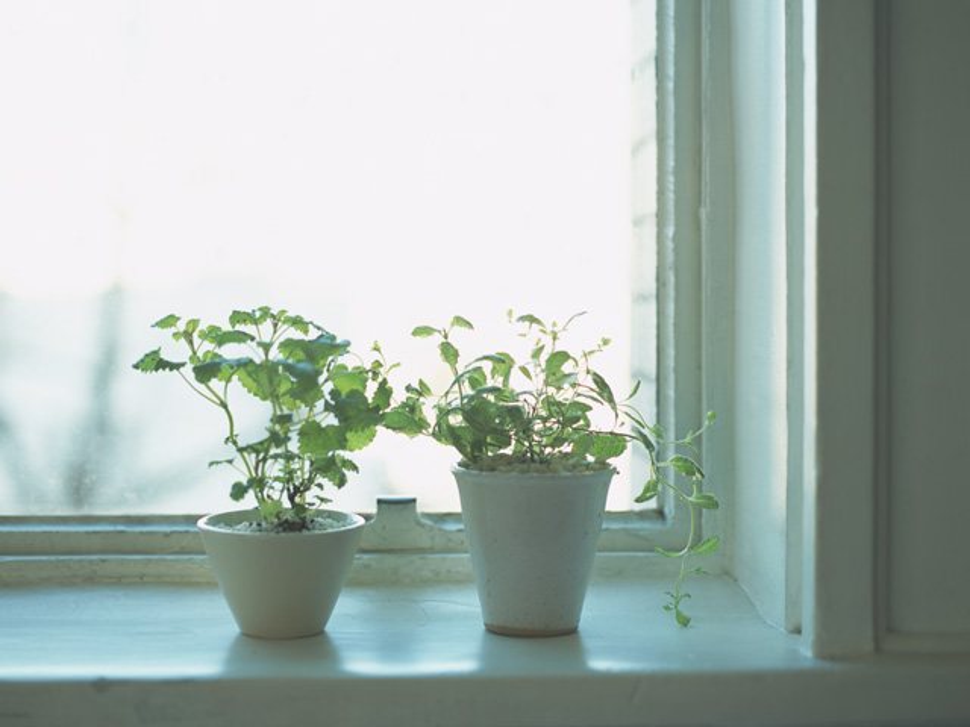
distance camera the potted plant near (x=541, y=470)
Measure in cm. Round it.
Roughly 91 cm.
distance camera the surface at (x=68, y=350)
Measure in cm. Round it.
Roughly 106 cm.
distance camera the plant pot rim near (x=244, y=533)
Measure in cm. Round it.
Roughly 89 cm.
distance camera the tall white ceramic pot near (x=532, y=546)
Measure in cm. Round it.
Roughly 90 cm.
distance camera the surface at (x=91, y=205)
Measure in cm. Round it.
Roughly 106 cm.
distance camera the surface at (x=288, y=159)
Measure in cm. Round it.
Roughly 107 cm.
